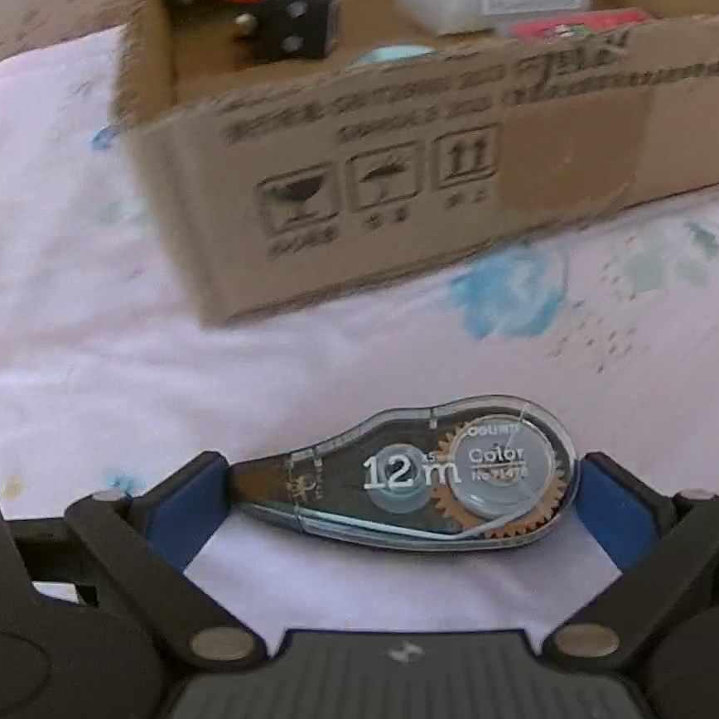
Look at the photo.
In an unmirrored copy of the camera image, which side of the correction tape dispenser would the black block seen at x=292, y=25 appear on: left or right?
left
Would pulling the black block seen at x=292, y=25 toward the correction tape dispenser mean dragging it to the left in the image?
no
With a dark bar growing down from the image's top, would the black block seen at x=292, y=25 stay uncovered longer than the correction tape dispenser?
no
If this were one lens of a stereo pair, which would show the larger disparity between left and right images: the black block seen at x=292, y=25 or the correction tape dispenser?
the correction tape dispenser
